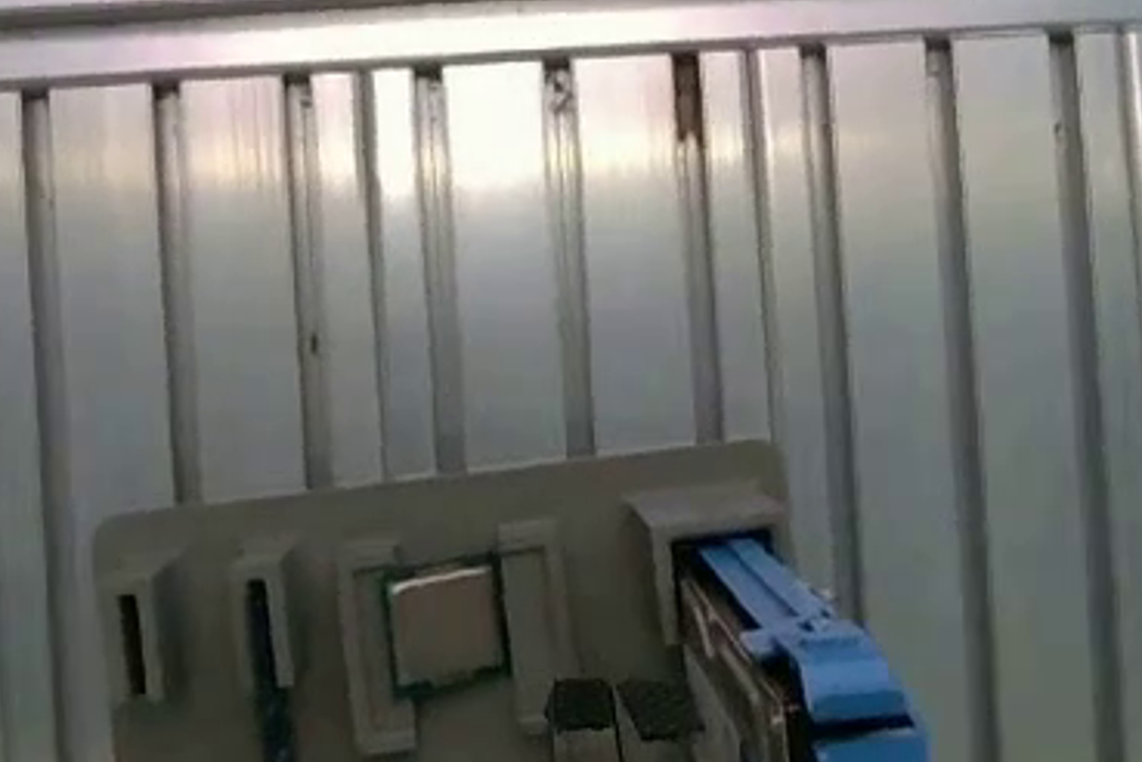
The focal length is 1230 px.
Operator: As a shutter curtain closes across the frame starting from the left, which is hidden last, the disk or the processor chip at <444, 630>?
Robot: the disk
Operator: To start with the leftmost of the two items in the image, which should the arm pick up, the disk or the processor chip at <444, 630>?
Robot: the processor chip
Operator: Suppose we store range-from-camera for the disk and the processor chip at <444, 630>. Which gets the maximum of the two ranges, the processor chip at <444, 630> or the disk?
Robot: the processor chip
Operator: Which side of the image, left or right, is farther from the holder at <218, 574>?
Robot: right
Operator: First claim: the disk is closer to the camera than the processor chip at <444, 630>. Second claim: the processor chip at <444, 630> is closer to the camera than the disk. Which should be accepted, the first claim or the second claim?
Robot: the first claim
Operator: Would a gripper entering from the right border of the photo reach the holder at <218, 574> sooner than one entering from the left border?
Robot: no
